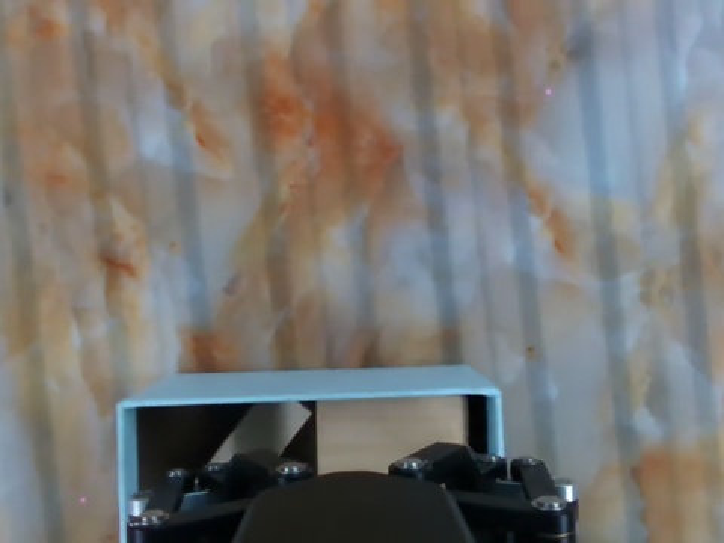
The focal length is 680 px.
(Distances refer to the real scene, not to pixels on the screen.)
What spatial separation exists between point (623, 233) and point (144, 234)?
0.231 metres

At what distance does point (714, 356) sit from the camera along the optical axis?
33.4 cm

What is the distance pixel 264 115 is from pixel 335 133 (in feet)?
0.115

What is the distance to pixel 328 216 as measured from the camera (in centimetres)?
32.8

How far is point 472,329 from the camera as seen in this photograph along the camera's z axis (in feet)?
1.083

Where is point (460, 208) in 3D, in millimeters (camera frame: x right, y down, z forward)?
(48, -30, 330)

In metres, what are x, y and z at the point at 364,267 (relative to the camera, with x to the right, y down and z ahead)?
(0.001, -0.002, 0.328)

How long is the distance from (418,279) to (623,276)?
0.100 meters

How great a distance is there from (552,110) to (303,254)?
139 mm

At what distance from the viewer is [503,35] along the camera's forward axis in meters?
0.331

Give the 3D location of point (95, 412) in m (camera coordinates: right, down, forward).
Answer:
(-0.127, 0.067, 0.324)

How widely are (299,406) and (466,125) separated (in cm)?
15.5

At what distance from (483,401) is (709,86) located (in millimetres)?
195

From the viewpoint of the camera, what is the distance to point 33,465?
0.322 metres

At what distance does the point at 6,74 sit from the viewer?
1.060 ft

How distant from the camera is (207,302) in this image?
1.069 feet

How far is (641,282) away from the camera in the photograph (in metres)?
0.333

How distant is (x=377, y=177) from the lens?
0.329 m
